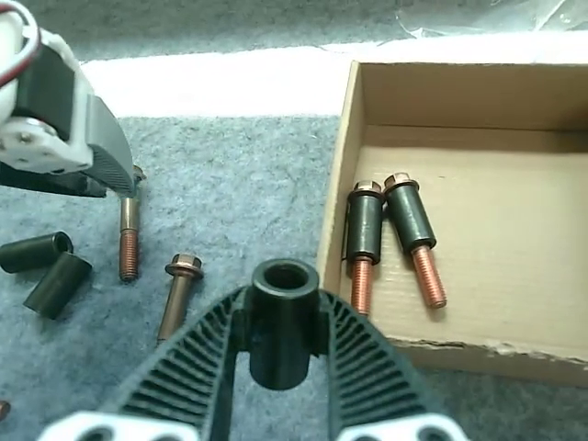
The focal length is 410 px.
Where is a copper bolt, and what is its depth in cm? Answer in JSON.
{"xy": [130, 204], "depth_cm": 25.2}
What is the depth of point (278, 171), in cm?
26.6
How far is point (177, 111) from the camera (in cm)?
30.6
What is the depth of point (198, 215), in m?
0.255
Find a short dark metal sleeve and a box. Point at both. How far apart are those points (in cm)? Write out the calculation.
Short dark metal sleeve: pixel (31, 253), depth ≈ 23.6 cm
Box: pixel (491, 138), depth ≈ 25.8 cm
Offset in the image plane ≈ 27.9 cm
Depth offset = 25.8 - 23.6 = 2.2 cm
Total distance = √(offset in the image plane² + depth offset²) = √(27.9² + 2.2²) = 28.0 cm
